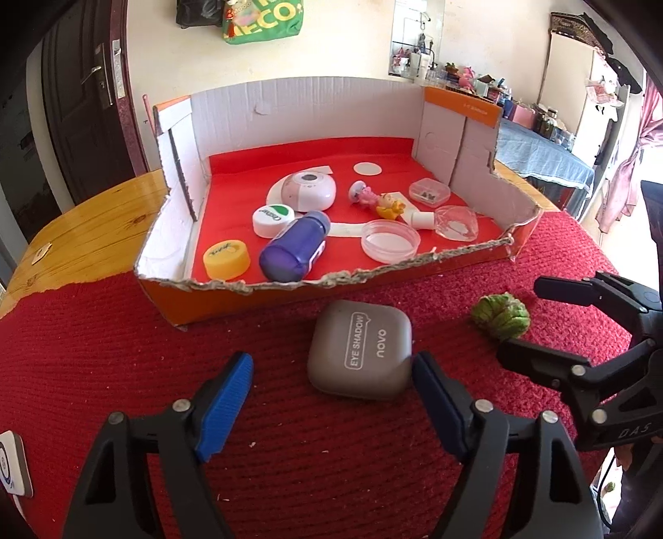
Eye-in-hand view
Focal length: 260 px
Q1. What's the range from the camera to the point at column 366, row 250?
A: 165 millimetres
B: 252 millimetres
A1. A

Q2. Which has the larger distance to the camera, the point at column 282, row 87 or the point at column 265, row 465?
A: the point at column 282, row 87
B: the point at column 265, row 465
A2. A

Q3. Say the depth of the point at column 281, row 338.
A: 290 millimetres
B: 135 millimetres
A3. B

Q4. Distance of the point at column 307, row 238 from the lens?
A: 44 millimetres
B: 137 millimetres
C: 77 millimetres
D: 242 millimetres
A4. B

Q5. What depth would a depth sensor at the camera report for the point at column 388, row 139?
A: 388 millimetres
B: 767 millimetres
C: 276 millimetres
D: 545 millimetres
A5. C

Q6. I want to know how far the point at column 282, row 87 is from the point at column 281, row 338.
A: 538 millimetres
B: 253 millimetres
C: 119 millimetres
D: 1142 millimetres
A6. B

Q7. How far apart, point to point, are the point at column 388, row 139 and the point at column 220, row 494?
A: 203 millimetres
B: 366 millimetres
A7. B

